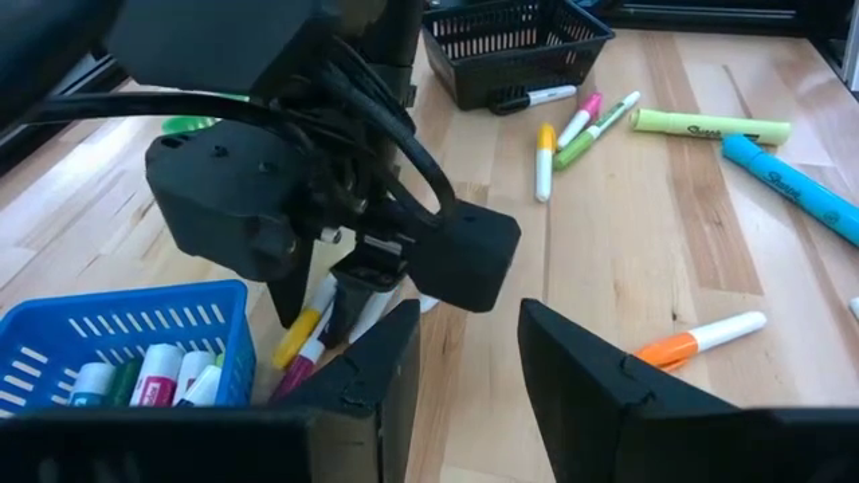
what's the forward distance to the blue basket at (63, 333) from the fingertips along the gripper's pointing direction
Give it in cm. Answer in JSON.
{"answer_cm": 9.1}
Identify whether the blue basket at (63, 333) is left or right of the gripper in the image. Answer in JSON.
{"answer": "left"}
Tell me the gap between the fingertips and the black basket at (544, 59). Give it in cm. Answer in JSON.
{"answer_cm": 33.7}
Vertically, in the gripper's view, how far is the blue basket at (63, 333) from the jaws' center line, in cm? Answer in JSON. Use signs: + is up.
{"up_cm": -6.0}
